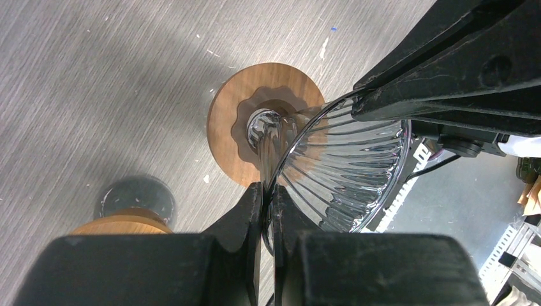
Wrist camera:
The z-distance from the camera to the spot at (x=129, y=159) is 31.7 centimetres.
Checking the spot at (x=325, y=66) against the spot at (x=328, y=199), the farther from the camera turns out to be the spot at (x=325, y=66).
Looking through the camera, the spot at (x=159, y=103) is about 31.5 centimetres away.
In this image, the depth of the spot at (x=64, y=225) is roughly 30.8 centimetres.
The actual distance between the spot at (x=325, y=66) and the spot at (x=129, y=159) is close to 27.6 centimetres.
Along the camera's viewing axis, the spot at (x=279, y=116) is 21.1 centimetres out.
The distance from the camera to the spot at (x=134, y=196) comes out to 32.5 centimetres.
